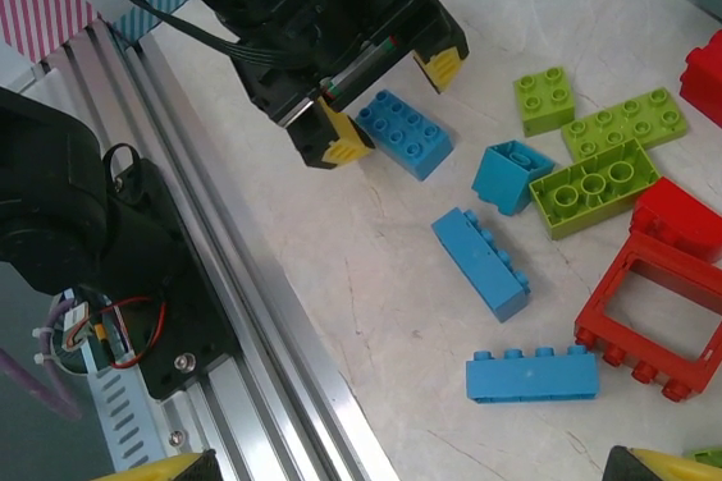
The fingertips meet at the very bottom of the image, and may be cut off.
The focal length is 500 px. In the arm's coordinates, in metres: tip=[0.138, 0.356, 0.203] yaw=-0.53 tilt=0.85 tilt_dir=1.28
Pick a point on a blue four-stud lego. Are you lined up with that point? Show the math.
Blue four-stud lego: pixel (531, 375)
Going straight down, the gripper lands at: (506, 476)
Offset right in the picture ≈ 0.019 m
Offset up in the picture ≈ 0.047 m
Picture right, in the arm's axes = (cos(yaw), sin(yaw)) = (cos(-0.53), sin(-0.53)) = (0.863, -0.506)
Picture up, in the arm's axes = (-sin(yaw), cos(yaw)) = (0.506, 0.863)
Move = offset right * picture right + offset up * picture up = 0.019 * (0.863, -0.506) + 0.047 * (0.506, 0.863) = (0.040, 0.031) m
Target = tip + move = (0.138, 0.356) + (0.040, 0.031) = (0.178, 0.387) m
Distance to move = sqrt(0.040^2 + 0.031^2) = 0.051 m
Lined up (within 0.02 m)? 0.051 >= 0.02, so no
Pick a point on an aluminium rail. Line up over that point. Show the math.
Aluminium rail: pixel (296, 402)
Going straight down, the gripper lands at: (506, 476)
Offset right in the picture ≈ -0.129 m
Offset up in the picture ≈ 0.046 m
Picture right, in the arm's axes = (cos(yaw), sin(yaw)) = (cos(-0.53), sin(-0.53)) = (0.863, -0.506)
Picture up, in the arm's axes = (-sin(yaw), cos(yaw)) = (0.506, 0.863)
Move = offset right * picture right + offset up * picture up = -0.129 * (0.863, -0.506) + 0.046 * (0.506, 0.863) = (-0.088, 0.105) m
Target = tip + move = (0.138, 0.356) + (-0.088, 0.105) = (0.050, 0.461) m
Distance to move = sqrt((-0.088)^2 + 0.105^2) = 0.137 m
Already lined up (within 0.02 m)? 0.137 >= 0.02, so no
